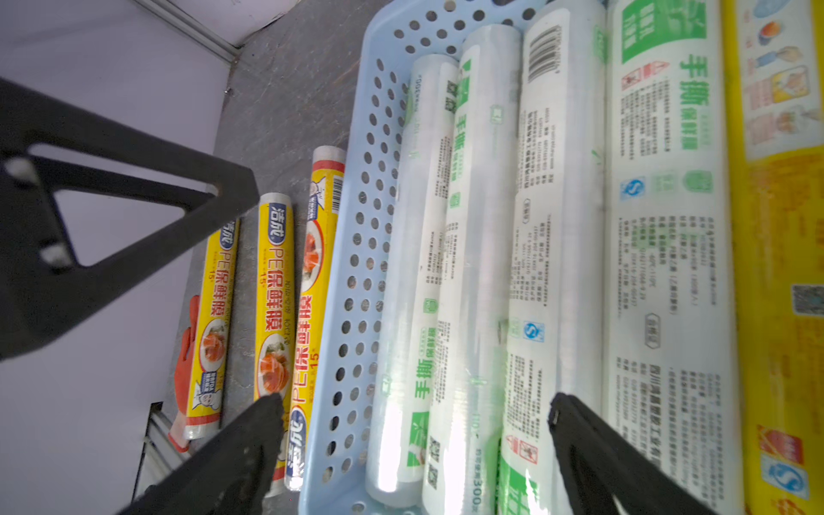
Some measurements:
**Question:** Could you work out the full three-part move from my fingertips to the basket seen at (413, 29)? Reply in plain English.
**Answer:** The basket is 0.2 centimetres left, 13.1 centimetres up and 20.4 centimetres forward.

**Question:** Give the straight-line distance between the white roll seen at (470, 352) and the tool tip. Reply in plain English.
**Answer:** Estimated at 8.3 centimetres.

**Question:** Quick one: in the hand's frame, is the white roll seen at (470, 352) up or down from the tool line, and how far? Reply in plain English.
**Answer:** The up/down offset of the white roll seen at (470, 352) from the tool axis, in the end effector's frame, is 3.8 centimetres down.

